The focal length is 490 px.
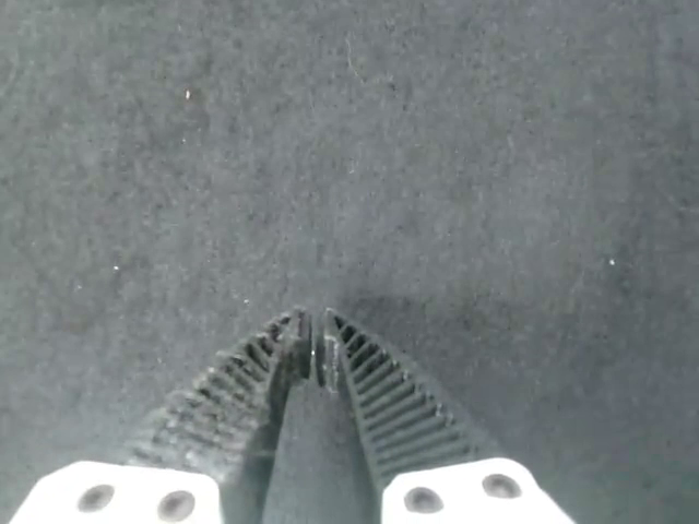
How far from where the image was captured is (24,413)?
0.452ft

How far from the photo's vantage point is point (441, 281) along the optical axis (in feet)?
0.45

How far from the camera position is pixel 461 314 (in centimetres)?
13.6

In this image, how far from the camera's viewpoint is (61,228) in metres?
0.14

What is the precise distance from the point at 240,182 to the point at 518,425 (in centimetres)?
10.0

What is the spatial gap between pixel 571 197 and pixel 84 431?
0.489 ft

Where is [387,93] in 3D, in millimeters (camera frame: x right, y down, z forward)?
(12, -46, 141)

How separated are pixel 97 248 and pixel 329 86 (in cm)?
8.0

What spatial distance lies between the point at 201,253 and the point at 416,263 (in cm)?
6.0

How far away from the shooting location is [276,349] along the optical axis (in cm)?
11.4

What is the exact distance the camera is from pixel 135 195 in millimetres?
141

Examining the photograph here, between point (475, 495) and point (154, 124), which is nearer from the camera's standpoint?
point (475, 495)

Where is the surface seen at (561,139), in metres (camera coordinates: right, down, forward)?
(0.061, -0.032, 0.139)

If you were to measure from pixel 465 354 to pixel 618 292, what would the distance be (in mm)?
45

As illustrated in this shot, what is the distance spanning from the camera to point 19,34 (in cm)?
14.5

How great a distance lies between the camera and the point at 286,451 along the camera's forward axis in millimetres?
132

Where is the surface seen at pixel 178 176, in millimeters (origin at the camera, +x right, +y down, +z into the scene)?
(-47, -22, 141)

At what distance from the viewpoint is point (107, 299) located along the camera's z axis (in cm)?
13.9

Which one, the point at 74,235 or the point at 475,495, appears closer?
the point at 475,495

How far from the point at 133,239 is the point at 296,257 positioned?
46 mm
